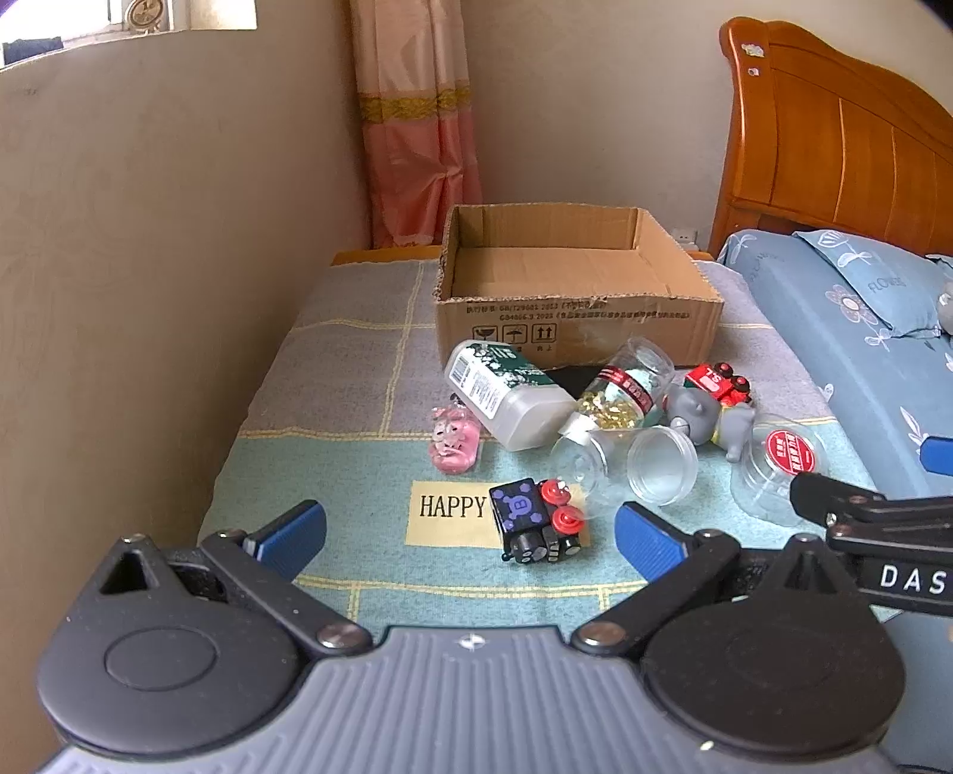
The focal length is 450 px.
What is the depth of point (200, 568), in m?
0.080
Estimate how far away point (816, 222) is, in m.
0.885
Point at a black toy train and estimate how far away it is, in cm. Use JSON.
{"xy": [537, 522], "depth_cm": 25.5}
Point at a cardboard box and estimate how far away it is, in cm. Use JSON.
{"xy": [560, 283], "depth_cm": 47.8}
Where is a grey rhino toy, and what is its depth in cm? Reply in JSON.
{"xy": [693, 412], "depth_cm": 29.3}
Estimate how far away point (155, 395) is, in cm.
31.9
